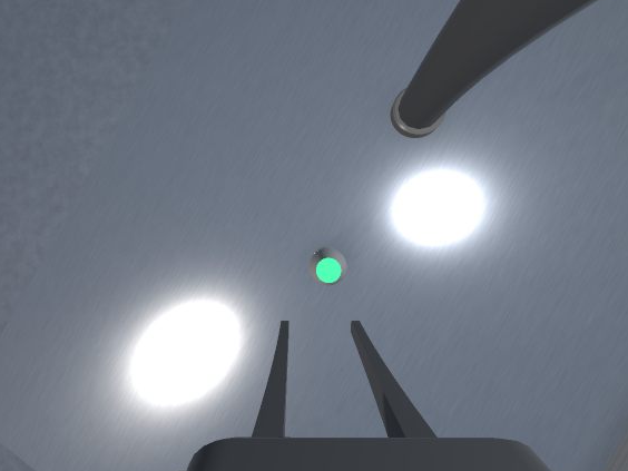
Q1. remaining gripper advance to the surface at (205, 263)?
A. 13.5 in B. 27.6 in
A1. A

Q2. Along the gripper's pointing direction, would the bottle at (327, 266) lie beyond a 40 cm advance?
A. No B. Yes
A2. A

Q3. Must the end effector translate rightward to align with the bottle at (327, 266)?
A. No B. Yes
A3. B

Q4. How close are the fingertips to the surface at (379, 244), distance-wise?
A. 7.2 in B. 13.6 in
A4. B

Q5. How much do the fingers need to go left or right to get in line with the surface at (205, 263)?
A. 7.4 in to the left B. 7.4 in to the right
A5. A

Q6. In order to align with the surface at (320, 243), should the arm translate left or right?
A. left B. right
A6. B

